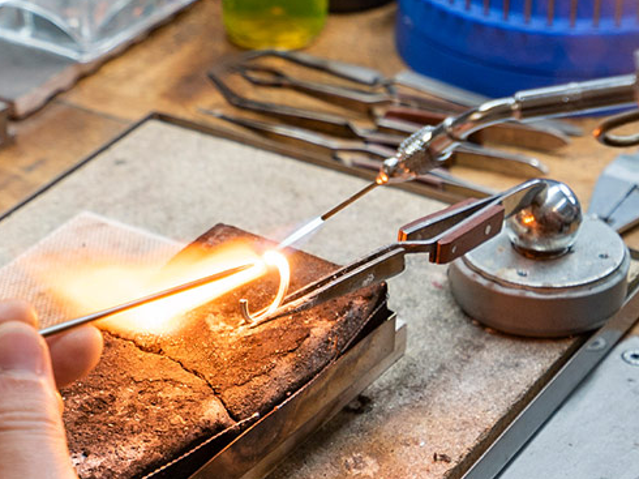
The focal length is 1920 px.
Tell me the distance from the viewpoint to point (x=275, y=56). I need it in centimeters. The depth is 100.7 cm.
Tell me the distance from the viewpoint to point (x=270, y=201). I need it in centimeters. The depth is 87.2 cm.
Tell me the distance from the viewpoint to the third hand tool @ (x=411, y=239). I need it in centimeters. The depth is 77.6 cm.
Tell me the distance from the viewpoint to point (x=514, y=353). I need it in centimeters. The depth is 78.9 cm.
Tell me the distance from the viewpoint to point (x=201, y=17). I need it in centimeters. The depth is 105.5 cm.
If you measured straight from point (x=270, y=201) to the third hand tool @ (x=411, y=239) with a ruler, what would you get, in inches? The distance is about 4.6 in.
